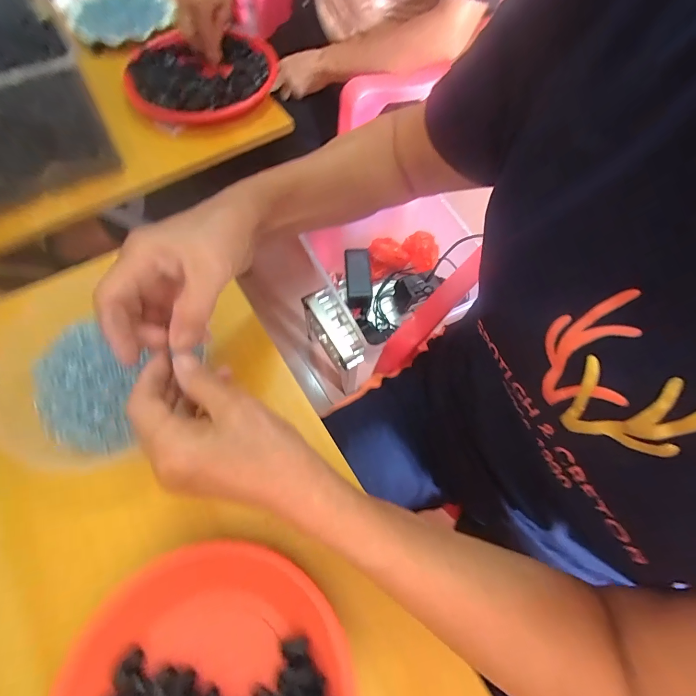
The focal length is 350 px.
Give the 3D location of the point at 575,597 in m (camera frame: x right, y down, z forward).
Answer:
(0.136, 0.149, 0.210)

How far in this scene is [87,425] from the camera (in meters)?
0.306

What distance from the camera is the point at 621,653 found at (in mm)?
186

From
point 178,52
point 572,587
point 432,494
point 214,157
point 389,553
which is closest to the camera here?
point 389,553

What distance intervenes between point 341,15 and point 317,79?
0.105 m

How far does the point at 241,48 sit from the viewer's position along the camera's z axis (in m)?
0.580

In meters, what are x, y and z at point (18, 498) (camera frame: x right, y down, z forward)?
(-0.267, 0.122, 0.286)

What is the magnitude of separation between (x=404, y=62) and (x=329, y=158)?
44.9cm

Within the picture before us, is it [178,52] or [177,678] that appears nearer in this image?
[177,678]

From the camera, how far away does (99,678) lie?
24.6 cm

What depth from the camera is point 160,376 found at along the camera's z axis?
0.755ft

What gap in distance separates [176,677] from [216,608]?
4.8cm

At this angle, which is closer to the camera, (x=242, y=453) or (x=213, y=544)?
(x=242, y=453)

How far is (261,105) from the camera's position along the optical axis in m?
0.563

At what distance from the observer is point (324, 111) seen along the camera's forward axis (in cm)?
70.1

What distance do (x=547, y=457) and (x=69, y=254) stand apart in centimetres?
92.5

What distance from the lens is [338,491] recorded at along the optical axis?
0.697 feet

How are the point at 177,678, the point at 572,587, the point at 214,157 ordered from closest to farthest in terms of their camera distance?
1. the point at 572,587
2. the point at 177,678
3. the point at 214,157

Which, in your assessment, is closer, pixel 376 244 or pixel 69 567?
pixel 69 567

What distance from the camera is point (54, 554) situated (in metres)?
0.281

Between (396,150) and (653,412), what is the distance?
30.7 centimetres

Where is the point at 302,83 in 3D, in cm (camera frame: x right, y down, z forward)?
(-8.9, -51.3, 68.3)

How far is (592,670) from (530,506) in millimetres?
143
